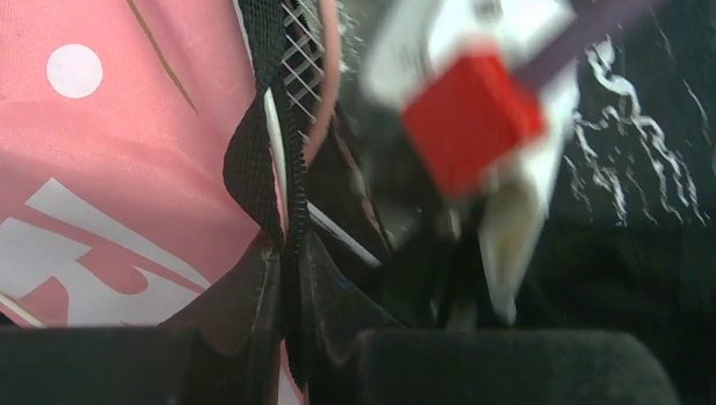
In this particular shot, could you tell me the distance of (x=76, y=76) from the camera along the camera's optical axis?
0.204 m

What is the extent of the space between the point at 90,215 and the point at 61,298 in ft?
0.131

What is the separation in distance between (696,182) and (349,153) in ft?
0.935

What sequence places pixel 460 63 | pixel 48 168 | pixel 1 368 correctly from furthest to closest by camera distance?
pixel 48 168 → pixel 460 63 → pixel 1 368

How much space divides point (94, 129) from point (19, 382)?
204 mm

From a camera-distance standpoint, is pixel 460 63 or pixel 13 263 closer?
pixel 460 63

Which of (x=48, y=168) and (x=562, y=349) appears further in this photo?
(x=48, y=168)

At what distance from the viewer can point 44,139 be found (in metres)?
0.202

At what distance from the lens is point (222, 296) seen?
0.090 m

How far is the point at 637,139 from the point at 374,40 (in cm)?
21.9

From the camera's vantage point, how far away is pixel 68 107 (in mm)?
205

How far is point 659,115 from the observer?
40.5cm

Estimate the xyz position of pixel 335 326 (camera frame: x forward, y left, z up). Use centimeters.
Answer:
(7.8, 0.4, -1.9)

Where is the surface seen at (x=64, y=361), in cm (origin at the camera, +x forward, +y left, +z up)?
(3.1, 1.9, -1.0)

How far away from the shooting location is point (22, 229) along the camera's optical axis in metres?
0.206

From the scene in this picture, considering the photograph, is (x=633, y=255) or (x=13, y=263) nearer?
(x=13, y=263)

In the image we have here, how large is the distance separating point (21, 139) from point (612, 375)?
234 millimetres

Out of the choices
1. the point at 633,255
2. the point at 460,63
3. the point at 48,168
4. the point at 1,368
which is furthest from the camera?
the point at 633,255

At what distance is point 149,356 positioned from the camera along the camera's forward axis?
0.032 meters

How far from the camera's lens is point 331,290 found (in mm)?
96

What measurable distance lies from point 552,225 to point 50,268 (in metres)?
0.331

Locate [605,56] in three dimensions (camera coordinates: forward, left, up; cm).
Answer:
(38.4, -17.8, 10.7)

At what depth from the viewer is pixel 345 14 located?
12.45 inches
